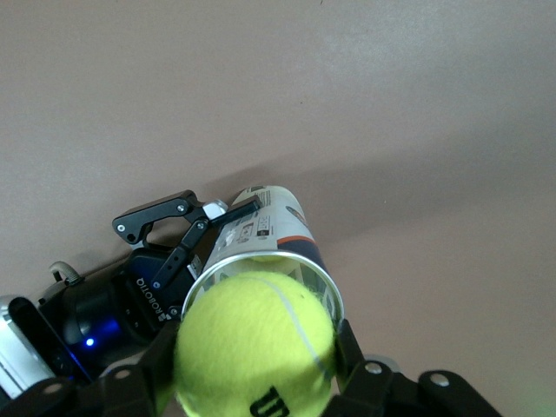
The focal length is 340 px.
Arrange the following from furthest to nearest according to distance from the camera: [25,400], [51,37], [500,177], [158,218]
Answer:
1. [500,177]
2. [51,37]
3. [158,218]
4. [25,400]

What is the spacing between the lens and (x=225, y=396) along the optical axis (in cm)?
11.2

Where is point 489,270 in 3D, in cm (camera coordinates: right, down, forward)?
(23.5, 6.8, 37.4)

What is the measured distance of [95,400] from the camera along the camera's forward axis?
0.339 ft

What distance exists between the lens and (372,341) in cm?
39.1

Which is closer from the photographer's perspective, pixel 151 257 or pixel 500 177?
pixel 151 257

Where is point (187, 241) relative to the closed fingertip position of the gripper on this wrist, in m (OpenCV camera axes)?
(-0.054, -0.037, 0.072)

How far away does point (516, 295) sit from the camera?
383 mm

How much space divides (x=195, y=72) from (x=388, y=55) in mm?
184

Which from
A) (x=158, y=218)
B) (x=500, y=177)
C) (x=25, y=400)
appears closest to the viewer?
(x=25, y=400)

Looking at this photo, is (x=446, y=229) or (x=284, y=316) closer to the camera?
(x=284, y=316)

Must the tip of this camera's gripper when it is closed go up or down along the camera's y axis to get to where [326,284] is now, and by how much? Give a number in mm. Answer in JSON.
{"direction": "up", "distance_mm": 23}

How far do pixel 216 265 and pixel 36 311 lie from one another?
0.398 ft

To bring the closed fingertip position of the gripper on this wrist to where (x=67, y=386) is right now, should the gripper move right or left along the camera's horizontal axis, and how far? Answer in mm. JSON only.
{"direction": "left", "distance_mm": 55}

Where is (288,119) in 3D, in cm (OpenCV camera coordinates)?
(0.9, -8.8, 32.8)

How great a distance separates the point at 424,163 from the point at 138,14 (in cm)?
30.8

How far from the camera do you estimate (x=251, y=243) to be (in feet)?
0.550

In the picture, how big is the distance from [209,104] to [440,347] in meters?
0.377

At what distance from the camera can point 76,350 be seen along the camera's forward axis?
22.1 centimetres

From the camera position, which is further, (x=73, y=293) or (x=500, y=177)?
(x=500, y=177)

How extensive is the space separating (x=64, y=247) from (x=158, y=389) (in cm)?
29.4

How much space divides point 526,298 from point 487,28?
0.969ft

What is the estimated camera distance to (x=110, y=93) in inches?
12.47

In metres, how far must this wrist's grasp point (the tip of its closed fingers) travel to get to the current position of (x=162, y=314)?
0.115

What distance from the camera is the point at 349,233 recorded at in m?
0.358

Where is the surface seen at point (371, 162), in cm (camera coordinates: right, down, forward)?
(9.3, -4.9, 34.1)

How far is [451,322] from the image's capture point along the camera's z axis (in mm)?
388
